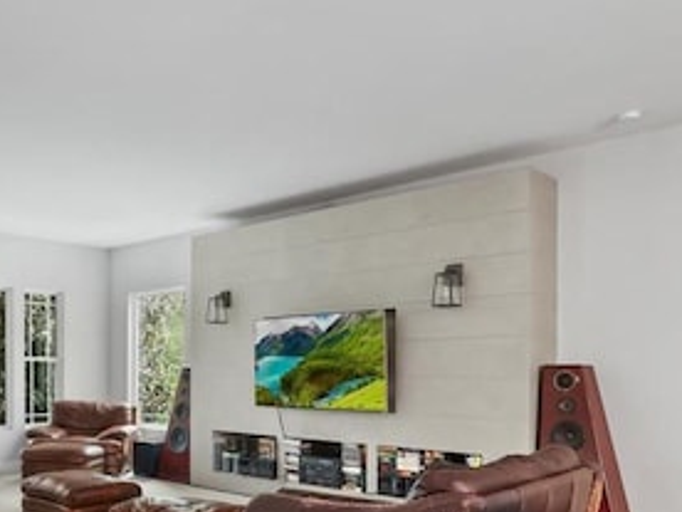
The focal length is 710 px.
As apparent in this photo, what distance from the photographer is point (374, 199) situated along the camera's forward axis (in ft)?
20.9

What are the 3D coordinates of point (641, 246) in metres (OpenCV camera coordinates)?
(2.00, -0.03, 5.39)

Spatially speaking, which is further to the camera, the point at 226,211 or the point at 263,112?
the point at 226,211

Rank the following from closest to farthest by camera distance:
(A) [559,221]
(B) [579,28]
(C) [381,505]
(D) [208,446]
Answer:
1. (C) [381,505]
2. (B) [579,28]
3. (A) [559,221]
4. (D) [208,446]

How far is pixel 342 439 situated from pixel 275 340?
112cm

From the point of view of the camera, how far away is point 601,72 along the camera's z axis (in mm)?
4337

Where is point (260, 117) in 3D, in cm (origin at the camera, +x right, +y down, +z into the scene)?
(-54, -87, 466)

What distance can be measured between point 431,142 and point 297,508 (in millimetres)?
3167

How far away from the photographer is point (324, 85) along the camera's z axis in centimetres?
422

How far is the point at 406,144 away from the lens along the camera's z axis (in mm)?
5403

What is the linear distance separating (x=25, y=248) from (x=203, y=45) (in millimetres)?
5695

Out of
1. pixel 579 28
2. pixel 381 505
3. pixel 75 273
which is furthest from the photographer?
pixel 75 273

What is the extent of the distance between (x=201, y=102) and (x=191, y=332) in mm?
3650

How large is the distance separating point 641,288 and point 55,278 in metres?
6.44

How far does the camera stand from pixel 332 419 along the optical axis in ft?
20.5

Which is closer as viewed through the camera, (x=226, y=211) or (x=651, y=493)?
(x=651, y=493)

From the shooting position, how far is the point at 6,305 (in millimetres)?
8031

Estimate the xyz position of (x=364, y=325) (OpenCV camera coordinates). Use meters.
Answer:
(0.16, 0.60, 6.02)

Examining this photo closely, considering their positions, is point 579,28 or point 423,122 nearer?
point 579,28

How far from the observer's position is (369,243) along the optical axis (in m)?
6.19

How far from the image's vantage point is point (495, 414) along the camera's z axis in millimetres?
5360

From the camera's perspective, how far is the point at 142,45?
3.54 m

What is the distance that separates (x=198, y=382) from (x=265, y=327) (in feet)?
3.89
